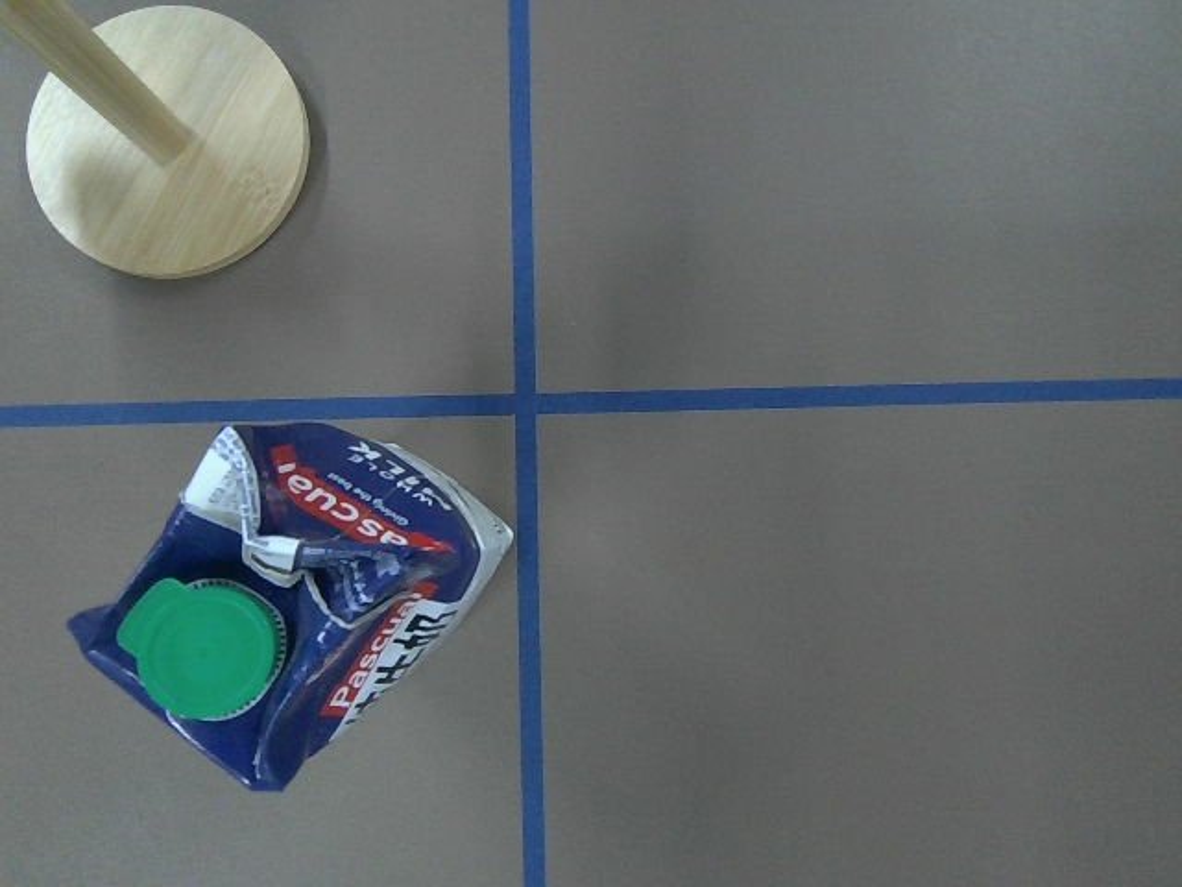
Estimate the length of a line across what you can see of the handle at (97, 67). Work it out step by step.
True size ≈ 2.1 cm
Edge pixels: (76, 91), (112, 52)
Size in the image = √((112 − 76)² + (91 − 52)²) = 53 px
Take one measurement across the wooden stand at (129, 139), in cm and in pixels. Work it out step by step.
True size ≈ 13.1 cm
Edge pixels: (26, 139), (309, 139)
Size in the image = 309 − 26 = 283 px
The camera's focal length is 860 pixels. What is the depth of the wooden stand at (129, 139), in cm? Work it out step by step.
Depth = focal length × true size / size in the image = 860 × 13.1 / 283 = 39.8 cm
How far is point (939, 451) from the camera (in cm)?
41.3
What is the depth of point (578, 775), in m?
0.399
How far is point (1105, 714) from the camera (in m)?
0.408
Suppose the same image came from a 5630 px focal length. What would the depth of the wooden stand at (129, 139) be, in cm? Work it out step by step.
Depth = focal length × true size / size in the image = 5630 × 13.1 / 283 = 260.6 cm
